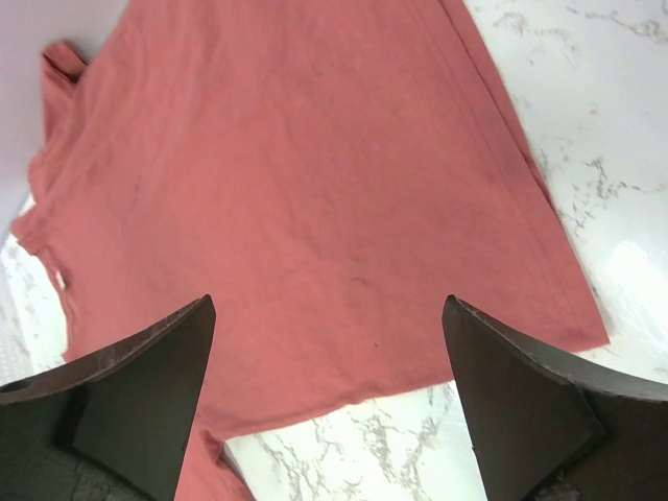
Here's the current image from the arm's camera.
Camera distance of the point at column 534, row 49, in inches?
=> 10.0 in
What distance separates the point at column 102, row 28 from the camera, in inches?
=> 18.6 in
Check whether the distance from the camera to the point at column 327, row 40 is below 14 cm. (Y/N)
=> N
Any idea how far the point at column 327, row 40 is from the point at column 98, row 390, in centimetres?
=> 32.3 cm
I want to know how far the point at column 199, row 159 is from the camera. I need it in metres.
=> 0.416 m
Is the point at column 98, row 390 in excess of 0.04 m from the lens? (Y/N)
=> Y
